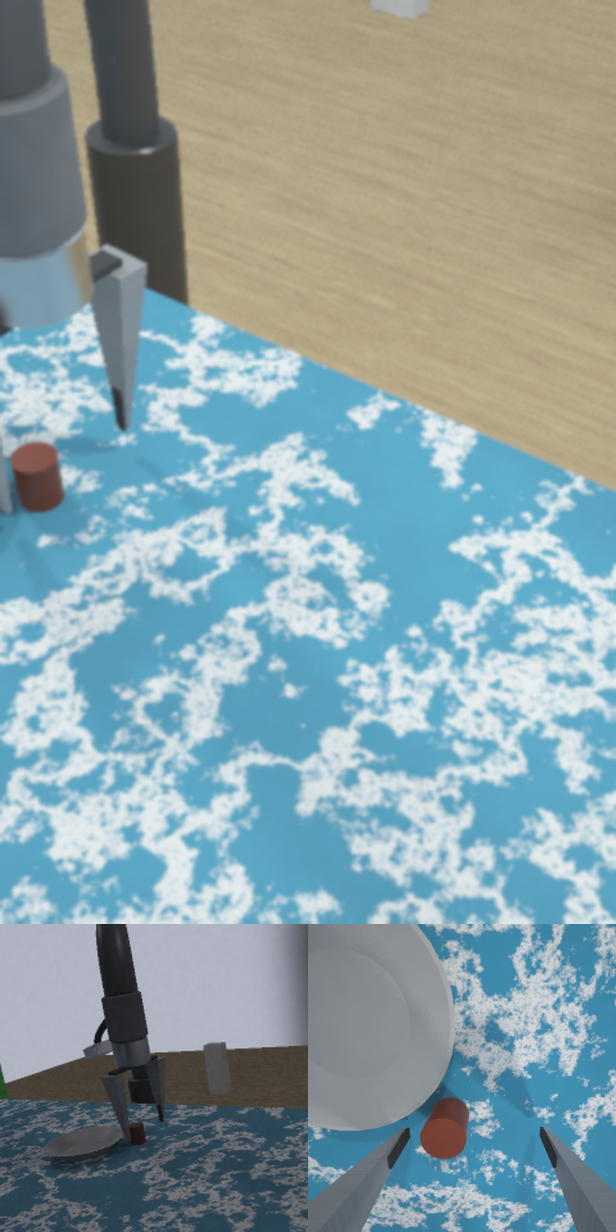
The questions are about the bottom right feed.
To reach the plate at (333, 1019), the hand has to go left.
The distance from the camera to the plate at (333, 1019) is 5.8 in.
